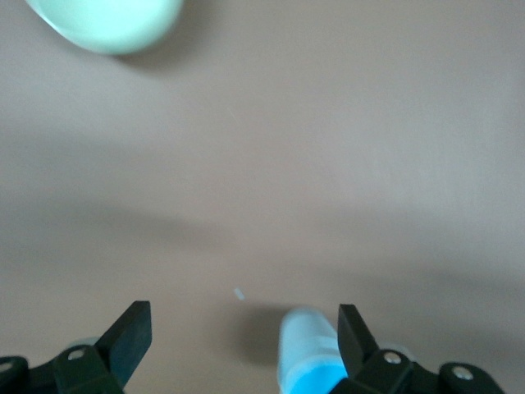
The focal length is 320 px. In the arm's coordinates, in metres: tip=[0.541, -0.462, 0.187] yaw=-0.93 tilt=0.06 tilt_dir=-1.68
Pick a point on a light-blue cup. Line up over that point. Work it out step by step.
Light-blue cup: pixel (310, 368)
Going straight down, the gripper lands at: (248, 234)
Error right in the picture ≈ 0.049 m
Error up in the picture ≈ -0.085 m
Picture right, in the arm's axes = (cos(yaw), sin(yaw)) = (cos(-0.93), sin(-0.93)) = (0.598, -0.802)
Picture up, in the arm's axes = (-sin(yaw), cos(yaw)) = (0.802, 0.598)
Move = error right × picture right + error up × picture up = 0.049 × (0.598, -0.802) + (-0.085) × (0.802, 0.598) = (-0.039, -0.090) m
Target = tip + move = (0.541, -0.462) + (-0.039, -0.090) = (0.502, -0.552) m
Length of the move = √((-0.039)² + (-0.090)²) = 0.098 m
Already lined up (within 0.02 m)? 0.098 ≥ 0.02, so no
